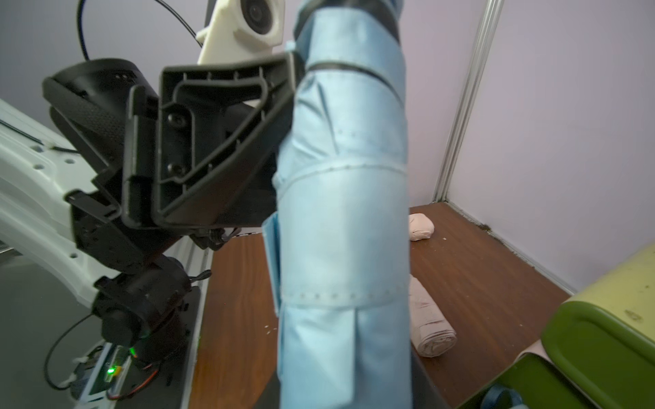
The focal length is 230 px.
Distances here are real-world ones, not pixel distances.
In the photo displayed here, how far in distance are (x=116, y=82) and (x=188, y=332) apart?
1.175 ft

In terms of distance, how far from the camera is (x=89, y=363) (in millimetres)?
325

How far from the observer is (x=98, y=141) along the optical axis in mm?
169

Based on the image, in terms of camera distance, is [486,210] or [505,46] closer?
[505,46]

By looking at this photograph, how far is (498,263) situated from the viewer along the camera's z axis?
577 mm

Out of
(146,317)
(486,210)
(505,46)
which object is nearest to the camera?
(146,317)

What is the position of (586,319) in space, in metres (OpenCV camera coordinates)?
(0.199, 0.085, 0.181)

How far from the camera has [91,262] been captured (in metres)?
0.249

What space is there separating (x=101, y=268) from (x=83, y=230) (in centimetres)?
7.9

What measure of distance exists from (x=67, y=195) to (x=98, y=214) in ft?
0.087

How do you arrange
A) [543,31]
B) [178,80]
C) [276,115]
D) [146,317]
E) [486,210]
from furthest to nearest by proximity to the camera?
1. [486,210]
2. [543,31]
3. [146,317]
4. [178,80]
5. [276,115]

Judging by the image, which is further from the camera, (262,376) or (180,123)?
(262,376)

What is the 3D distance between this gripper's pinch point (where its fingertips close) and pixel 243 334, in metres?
0.359

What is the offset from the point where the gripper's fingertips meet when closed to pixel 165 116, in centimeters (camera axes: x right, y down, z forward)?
(-7.4, -8.6, 0.3)

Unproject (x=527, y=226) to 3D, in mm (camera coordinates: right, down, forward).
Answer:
(472, 50, 564)

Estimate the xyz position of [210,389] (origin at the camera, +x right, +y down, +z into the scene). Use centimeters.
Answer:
(-17.4, 23.8, 31.6)

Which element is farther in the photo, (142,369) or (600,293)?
(142,369)

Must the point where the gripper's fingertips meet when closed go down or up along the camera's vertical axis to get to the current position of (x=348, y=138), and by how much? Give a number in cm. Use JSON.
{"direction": "up", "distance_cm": 6.5}

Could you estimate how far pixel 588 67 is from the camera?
0.428 meters

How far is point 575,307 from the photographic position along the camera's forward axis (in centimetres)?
19.1

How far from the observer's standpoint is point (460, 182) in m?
0.736

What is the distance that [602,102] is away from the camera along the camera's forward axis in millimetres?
416

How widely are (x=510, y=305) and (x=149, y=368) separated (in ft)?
2.085

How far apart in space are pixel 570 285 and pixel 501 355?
27.3cm

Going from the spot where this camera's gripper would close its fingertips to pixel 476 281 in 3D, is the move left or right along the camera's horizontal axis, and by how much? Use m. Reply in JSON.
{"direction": "right", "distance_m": 0.318}

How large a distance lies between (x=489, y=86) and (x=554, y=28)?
153 mm

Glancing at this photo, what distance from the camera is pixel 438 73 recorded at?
0.623 m
